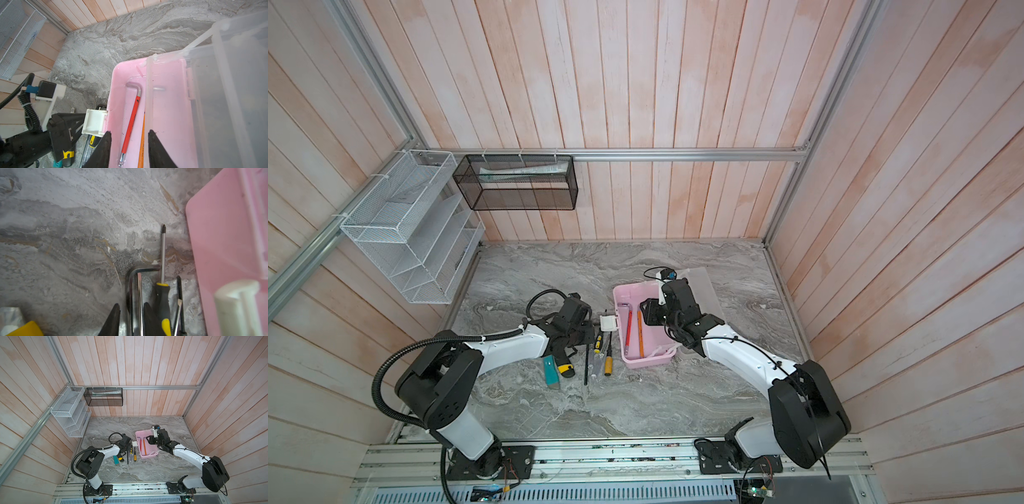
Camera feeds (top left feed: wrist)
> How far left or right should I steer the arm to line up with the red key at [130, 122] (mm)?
Right: 10 millimeters
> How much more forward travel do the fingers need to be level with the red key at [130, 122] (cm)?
10.3 centimeters
